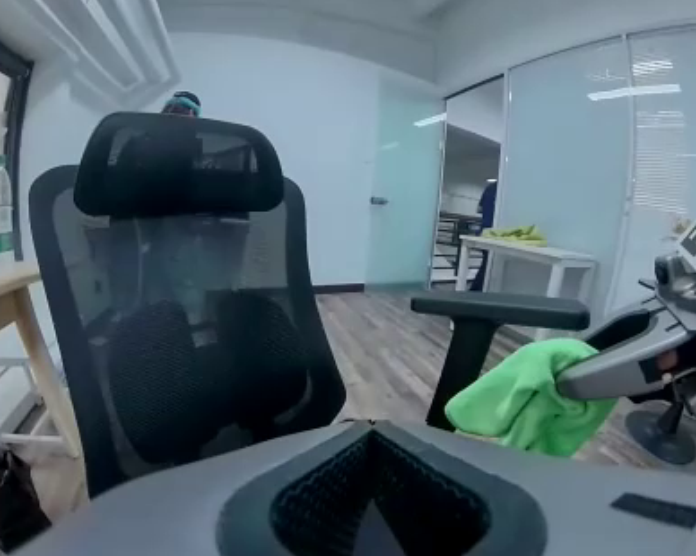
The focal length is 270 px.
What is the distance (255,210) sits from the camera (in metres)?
0.542

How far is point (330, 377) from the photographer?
520 mm

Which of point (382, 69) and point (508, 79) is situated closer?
point (508, 79)

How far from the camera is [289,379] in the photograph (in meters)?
0.469

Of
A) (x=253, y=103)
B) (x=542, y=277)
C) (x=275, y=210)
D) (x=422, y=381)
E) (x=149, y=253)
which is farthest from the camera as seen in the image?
(x=253, y=103)

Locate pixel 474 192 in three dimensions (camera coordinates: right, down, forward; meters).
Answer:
(1.806, -1.255, 3.581)

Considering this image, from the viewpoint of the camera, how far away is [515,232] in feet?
6.165

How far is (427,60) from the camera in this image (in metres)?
2.842

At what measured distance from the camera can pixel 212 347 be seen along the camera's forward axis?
1.321ft

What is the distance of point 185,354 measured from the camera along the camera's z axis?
37.4 centimetres

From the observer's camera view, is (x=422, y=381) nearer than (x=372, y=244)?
Yes

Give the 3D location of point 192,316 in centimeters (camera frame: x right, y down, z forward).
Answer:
(-24.7, 5.9, 40.1)

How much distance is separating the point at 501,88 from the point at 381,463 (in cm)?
361.5

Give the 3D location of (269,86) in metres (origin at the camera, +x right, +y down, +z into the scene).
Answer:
(-0.815, -1.931, 2.412)

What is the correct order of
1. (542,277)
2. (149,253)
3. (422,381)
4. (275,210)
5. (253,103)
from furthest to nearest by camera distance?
(253,103) → (542,277) → (422,381) → (275,210) → (149,253)

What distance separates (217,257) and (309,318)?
204 millimetres

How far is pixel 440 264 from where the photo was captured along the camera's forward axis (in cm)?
370.7

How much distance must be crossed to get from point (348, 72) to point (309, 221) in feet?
5.679

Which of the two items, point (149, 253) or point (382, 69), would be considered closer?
point (149, 253)

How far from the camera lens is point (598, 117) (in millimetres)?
1390

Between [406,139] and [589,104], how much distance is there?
1959 millimetres

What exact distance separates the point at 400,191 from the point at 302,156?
3.931ft

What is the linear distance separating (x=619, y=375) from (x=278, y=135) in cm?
299.9
